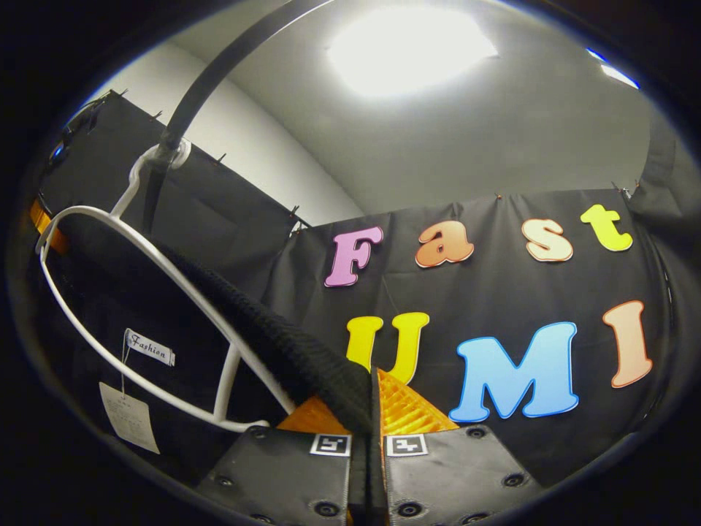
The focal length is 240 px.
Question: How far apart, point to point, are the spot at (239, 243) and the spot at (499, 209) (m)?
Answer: 1.33 meters

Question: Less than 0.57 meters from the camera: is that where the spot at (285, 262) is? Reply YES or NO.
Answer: NO

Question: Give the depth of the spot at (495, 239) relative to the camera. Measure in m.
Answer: 0.72 meters

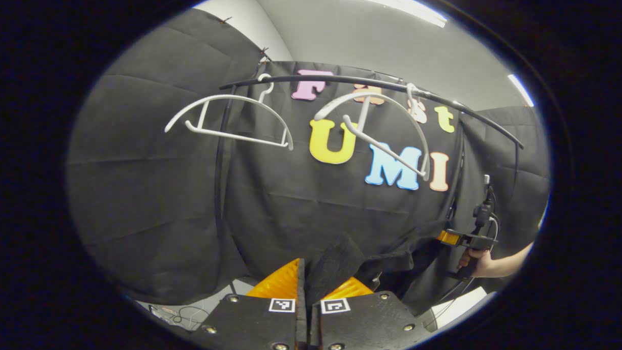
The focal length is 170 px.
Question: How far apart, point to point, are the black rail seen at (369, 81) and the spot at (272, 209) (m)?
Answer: 0.96 meters

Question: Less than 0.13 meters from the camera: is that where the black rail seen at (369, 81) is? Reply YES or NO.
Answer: NO

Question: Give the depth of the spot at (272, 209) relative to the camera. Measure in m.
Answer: 1.01 meters

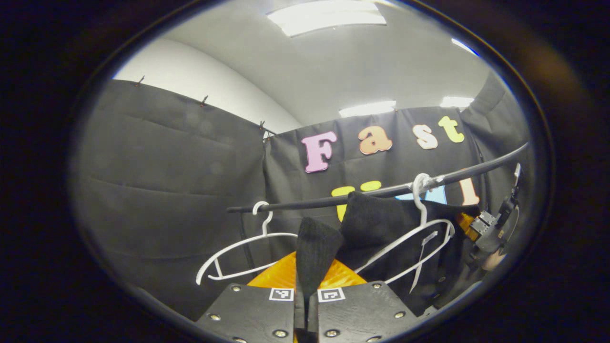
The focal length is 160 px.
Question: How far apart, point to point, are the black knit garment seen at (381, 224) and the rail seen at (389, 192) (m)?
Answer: 0.12 meters

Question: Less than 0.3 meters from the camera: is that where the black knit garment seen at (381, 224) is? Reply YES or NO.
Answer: YES

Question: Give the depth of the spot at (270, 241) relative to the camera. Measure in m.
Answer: 1.02 meters

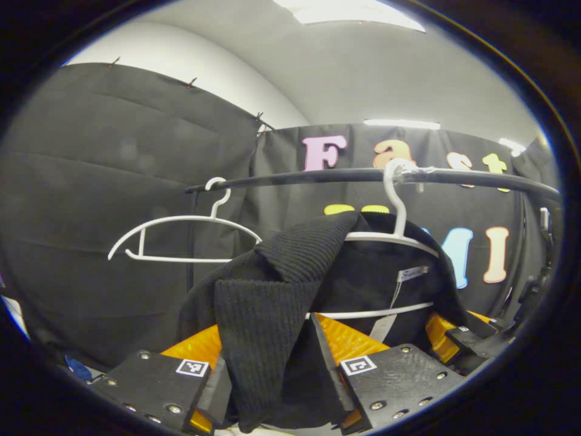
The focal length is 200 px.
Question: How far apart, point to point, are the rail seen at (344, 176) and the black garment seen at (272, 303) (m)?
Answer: 0.19 meters

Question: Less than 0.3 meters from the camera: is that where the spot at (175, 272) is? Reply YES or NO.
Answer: NO

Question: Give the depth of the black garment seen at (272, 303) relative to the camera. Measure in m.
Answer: 0.09 meters

